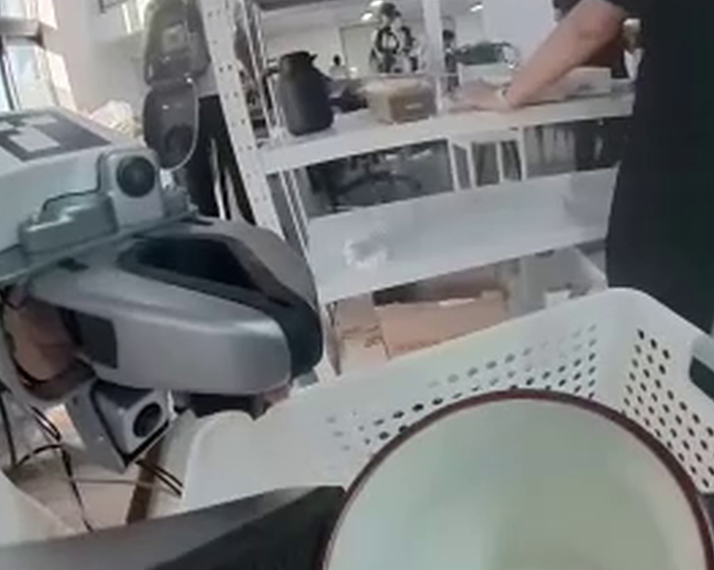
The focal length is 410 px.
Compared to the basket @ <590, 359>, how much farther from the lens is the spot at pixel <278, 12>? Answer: 105.5 cm
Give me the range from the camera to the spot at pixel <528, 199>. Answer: 141.9 cm
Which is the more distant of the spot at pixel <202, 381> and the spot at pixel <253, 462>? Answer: The spot at pixel <253, 462>
